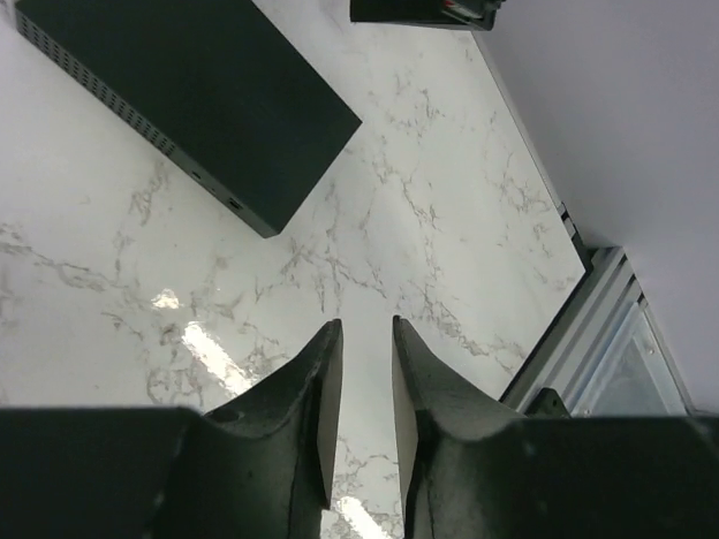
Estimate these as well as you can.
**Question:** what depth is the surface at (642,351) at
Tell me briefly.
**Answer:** Looks like 52.9 centimeters.

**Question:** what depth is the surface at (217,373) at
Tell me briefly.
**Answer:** Looks like 26.5 centimeters.

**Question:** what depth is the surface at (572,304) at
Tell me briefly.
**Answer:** Looks like 46.7 centimeters.

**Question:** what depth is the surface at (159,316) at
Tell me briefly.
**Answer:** Looks like 25.0 centimeters.

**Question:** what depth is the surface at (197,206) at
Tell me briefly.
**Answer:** Looks like 26.4 centimeters.

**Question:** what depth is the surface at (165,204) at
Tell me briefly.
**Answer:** Looks like 25.5 centimeters.

